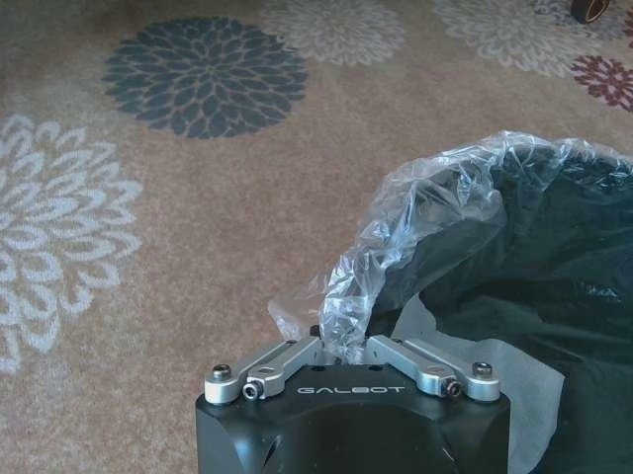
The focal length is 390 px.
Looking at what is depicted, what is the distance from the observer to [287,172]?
0.630m

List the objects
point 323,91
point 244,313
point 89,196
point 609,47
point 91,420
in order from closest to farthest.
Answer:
point 91,420 → point 244,313 → point 89,196 → point 323,91 → point 609,47

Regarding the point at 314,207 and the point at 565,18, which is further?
the point at 565,18

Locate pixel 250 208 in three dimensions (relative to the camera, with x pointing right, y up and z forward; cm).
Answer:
(-10.0, 5.0, 58.3)

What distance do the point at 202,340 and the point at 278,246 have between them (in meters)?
0.164

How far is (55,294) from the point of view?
1.561 ft

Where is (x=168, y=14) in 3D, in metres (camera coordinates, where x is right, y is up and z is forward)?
(-0.317, 0.484, 0.819)

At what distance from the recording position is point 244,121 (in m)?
0.679

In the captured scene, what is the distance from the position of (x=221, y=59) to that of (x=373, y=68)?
0.310m

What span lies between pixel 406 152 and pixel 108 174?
0.486 m

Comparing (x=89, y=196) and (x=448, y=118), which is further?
(x=448, y=118)

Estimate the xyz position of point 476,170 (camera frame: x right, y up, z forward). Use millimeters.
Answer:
(80, 37, 198)

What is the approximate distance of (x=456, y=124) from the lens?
75.0 centimetres

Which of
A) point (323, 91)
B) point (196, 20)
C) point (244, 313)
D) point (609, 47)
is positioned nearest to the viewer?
point (244, 313)

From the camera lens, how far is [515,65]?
0.892 metres

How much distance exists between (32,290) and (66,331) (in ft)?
0.242

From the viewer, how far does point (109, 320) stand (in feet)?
1.535

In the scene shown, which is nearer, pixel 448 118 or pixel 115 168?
pixel 115 168

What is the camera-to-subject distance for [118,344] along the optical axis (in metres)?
0.456

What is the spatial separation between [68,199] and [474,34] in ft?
3.106

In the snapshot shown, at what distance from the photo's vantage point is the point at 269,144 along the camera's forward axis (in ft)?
2.159

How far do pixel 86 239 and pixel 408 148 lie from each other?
1.743ft

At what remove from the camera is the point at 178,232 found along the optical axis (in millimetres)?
546
